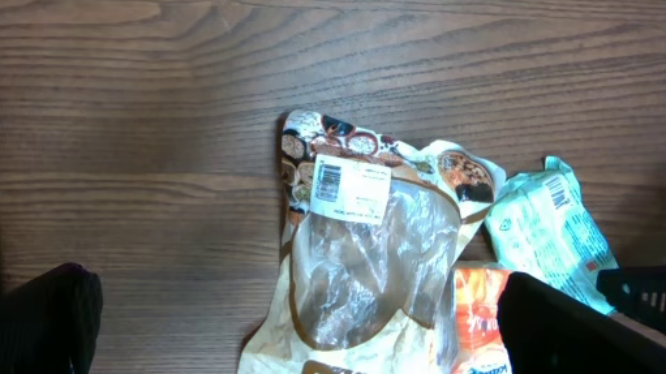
<question>Looking at the picture, what's the actual width of the white barcode label at (351, 183) in inches? Leave out the unit.</question>
<answer>1.9</answer>
<question>need distance the snack bag at (386, 198) to the white barcode label at (351, 183)
(Unit: inches) Leave out the unit.</question>
<answer>1.0</answer>
<question>Compute the depth of the snack bag at (386, 198) in camera coordinates. (Unit: inches) Leave out the unit.</question>
<answer>10.7</answer>
